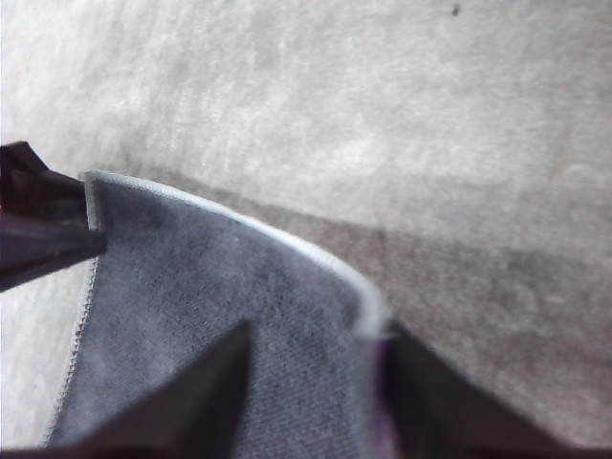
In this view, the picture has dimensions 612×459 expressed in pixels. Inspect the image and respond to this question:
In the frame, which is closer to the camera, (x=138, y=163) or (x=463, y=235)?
(x=463, y=235)

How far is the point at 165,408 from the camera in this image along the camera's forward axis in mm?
77

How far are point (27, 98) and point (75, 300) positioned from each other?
26.0 centimetres

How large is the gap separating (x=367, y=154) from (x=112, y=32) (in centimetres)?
26.8

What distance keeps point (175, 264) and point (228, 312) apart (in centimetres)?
4.7

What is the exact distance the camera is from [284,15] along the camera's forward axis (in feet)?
0.690

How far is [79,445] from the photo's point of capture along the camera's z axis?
6.8cm

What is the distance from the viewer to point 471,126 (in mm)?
142

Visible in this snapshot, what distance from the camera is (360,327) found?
0.478ft

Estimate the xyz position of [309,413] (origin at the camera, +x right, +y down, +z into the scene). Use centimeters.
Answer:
(-0.2, 6.6, 15.5)

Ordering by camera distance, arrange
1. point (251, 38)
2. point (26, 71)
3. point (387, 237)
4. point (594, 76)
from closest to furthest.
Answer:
point (594, 76) < point (387, 237) < point (251, 38) < point (26, 71)

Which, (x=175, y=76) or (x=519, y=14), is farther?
(x=175, y=76)

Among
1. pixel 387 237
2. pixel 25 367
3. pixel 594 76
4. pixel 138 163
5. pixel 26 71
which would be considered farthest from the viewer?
pixel 26 71

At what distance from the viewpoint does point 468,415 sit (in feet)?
0.246

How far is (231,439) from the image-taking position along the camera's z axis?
0.335 feet

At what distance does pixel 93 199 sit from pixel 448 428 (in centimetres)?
24.2

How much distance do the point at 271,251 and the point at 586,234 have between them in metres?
0.111

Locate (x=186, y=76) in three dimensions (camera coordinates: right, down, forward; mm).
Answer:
(-75, -89, 254)

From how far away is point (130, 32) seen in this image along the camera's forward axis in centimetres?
31.1

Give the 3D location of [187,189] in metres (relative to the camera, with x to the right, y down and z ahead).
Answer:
(-0.068, -0.021, 0.233)

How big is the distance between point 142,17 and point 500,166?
0.278 m

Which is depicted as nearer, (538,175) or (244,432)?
(538,175)

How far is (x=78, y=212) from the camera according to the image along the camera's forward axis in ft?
0.849
